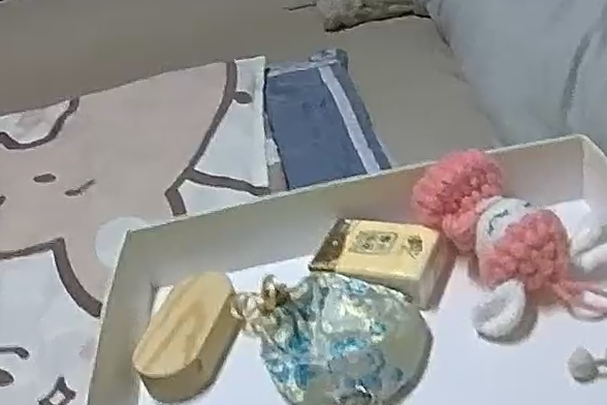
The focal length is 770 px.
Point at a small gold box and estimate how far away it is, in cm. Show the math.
Position in the image: (404, 256)
Edge pixels: (328, 234), (444, 274)
Apparent span = √((444 - 328)² + (274 - 234)²) = 123 px
Real span ≈ 7.8 cm
Depth = focal length · real span / apparent span = 770 · 7.8 / 123 = 48.8 cm
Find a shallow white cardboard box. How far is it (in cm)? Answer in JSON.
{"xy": [478, 382], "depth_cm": 40.5}
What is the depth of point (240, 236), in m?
0.501
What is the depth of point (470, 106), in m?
0.685
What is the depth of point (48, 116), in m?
0.737
